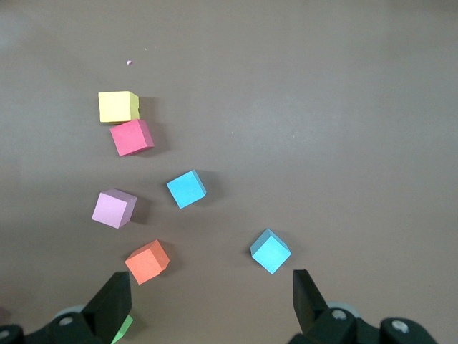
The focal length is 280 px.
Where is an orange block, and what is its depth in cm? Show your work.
Location: (148, 261)
Edges: (139, 248), (156, 275)
Size in the image = √((156 − 139)² + (275 − 248)²) = 32 px
Physical size ≈ 6.6 cm
Depth = focal length × physical size ÷ size in the image = 280 × 6.6 ÷ 32 = 57.8 cm
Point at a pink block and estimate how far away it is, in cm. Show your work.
Location: (131, 135)
Edges: (115, 143), (149, 131)
Size in the image = √((149 − 115)² + (143 − 131)²) = 36 px
Physical size ≈ 7.2 cm
Depth = focal length × physical size ÷ size in the image = 280 × 7.2 ÷ 36 = 56.0 cm
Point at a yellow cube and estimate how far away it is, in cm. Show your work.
Location: (118, 107)
Edges: (99, 107), (138, 106)
Size in the image = √((138 − 99)² + (107 − 106)²) = 39 px
Physical size ≈ 7.5 cm
Depth = focal length × physical size ÷ size in the image = 280 × 7.5 ÷ 39 = 53.8 cm
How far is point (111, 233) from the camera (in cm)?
63.5
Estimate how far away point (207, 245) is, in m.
0.639
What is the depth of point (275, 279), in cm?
64.6
